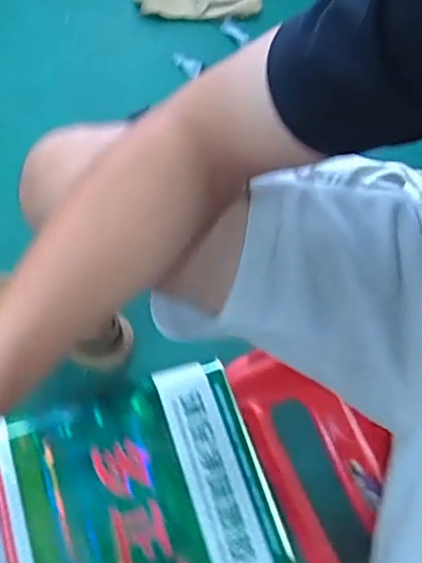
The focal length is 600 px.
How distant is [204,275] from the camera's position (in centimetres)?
50.7

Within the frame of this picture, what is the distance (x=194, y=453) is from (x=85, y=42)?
0.801 m

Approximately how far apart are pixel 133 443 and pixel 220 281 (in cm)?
27.2

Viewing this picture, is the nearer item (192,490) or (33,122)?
(192,490)

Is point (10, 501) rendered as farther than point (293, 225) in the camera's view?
Yes

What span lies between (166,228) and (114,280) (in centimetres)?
4.9

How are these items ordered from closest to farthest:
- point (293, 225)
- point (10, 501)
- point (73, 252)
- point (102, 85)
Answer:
point (73, 252) < point (293, 225) < point (10, 501) < point (102, 85)

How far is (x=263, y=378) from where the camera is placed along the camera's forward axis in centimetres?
85.5

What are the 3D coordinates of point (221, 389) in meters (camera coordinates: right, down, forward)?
(0.006, 0.116, 0.728)

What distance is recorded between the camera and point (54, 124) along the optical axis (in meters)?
1.128

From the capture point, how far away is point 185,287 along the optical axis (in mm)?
516

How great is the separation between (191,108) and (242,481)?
1.475 ft

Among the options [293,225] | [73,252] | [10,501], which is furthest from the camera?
[10,501]

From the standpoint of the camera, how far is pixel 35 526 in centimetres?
65.7

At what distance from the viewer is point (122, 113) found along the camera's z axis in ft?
3.755

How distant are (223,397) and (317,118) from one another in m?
0.451

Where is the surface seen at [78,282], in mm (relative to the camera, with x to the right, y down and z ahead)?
(-86, 0, 386)

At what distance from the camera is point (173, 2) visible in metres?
1.163

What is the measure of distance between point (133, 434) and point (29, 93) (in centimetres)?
73.6

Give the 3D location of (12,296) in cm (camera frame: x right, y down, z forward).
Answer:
(-12.3, 0.9, 36.4)

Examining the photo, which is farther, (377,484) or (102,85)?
(102,85)

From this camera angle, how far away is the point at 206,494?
69.6cm

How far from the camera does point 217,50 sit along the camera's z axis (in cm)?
112.3
